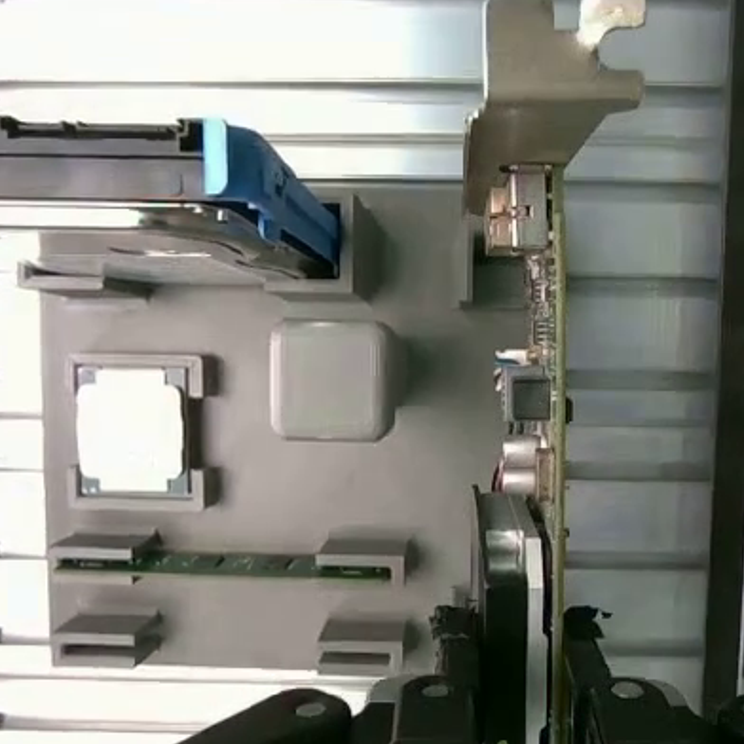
To pick up the grey holder block at 114,642, how wide is it across in cm? Round it. Number only.
Answer: 2
what depth is the grey holder block at 114,642 at
[cm] Round it. Number only.
Answer: 30
